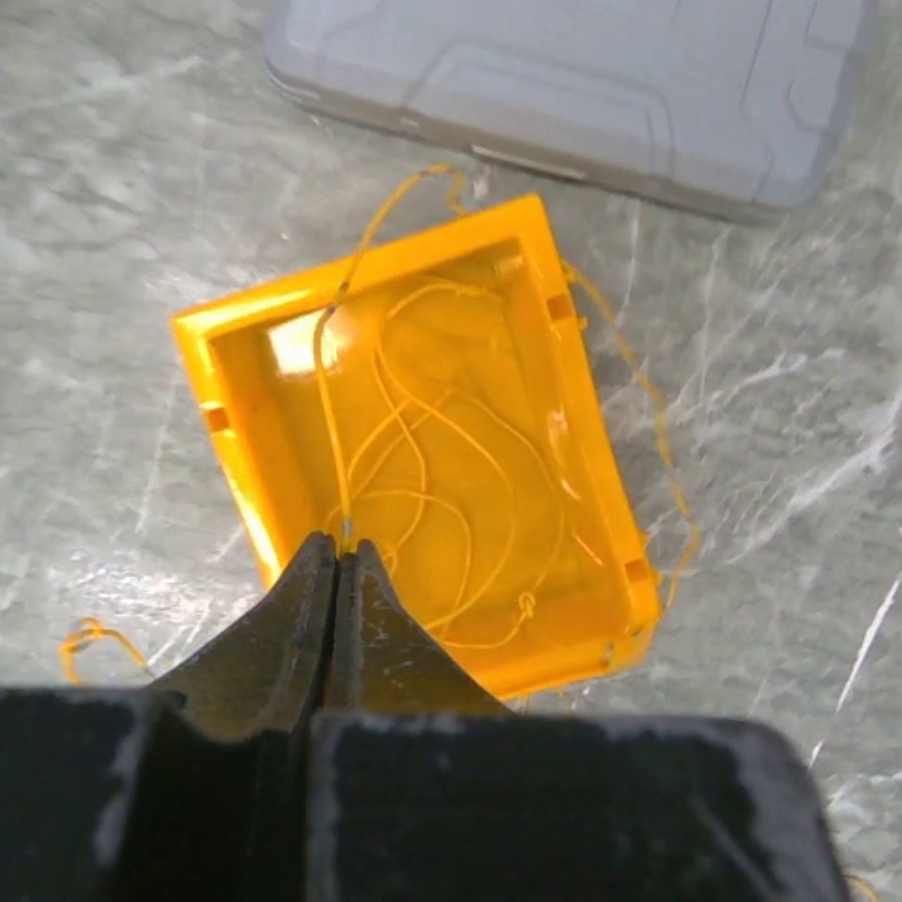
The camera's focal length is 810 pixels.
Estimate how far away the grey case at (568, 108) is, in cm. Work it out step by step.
Actual size ≈ 18.1 cm
Endpoints: (314, 108), (848, 108)
Size in pixels = 848 - 314 = 534 px
Depth = focal length × actual size / size in pixels = 810 × 18.1 / 534 = 27.5 cm
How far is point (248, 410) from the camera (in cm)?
27.1
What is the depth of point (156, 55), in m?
0.309
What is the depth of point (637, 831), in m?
0.031
